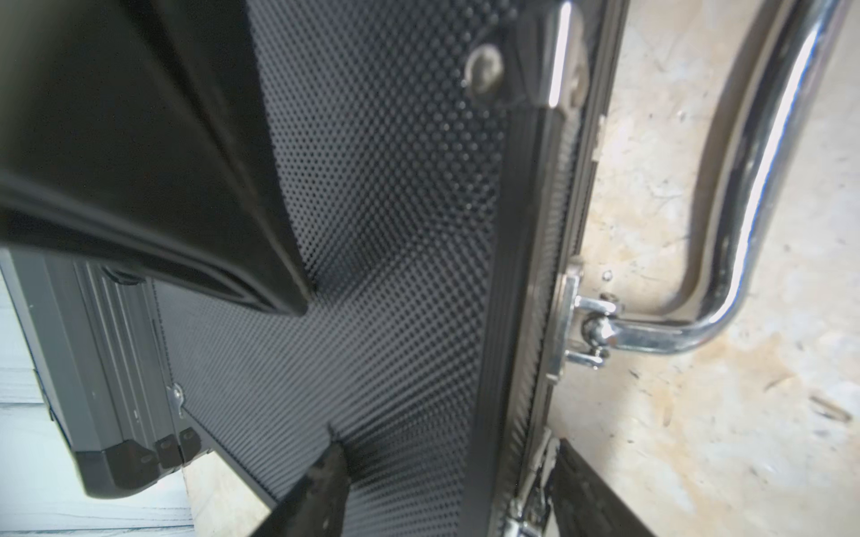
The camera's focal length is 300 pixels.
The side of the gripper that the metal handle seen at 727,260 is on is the right.
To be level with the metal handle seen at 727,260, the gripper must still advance 9 millimeters.
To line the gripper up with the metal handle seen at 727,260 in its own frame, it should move 74 millimeters to the right and 58 millimeters up.
